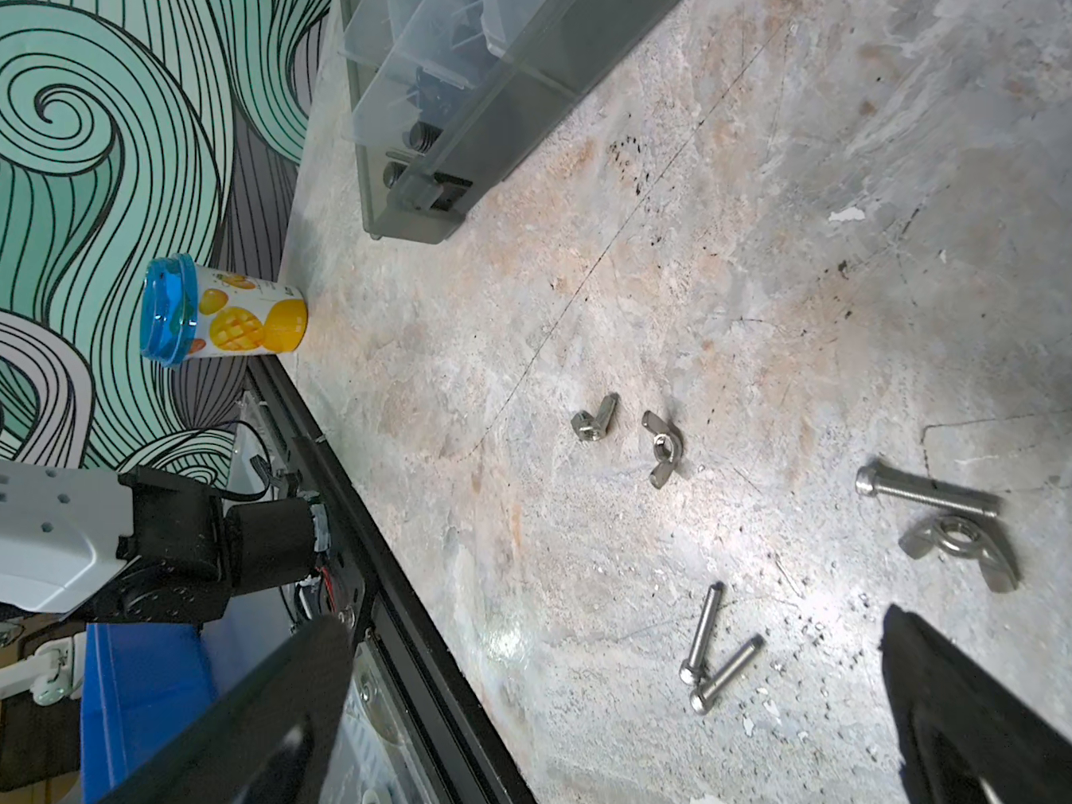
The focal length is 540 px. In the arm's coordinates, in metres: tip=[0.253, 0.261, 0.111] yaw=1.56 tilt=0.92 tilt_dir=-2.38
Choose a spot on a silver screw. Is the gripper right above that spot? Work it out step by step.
Silver screw: pixel (691, 671)
Going straight down, the gripper lands at: (829, 547)
Gap right in the image ≈ -0.051 m
Gap up in the image ≈ -0.049 m
Image right, in the arm's axes = (cos(yaw), sin(yaw)) = (cos(1.56), sin(1.56)) = (0.011, 1.000)
Image up, in the arm's axes = (-sin(yaw), cos(yaw)) = (-1.000, 0.011)
Move = gap right × image right + gap up × image up = -0.051 × (0.011, 1.000) + (-0.049) × (-1.000, 0.011) = (0.048, -0.052) m
Goal = tip + move = (0.253, 0.261) + (0.048, -0.052) = (0.301, 0.209) m
Distance to move = √(0.048² + (-0.052)²) = 0.071 m
Lined up (within 0.02 m)? 0.071 ≥ 0.02, so no
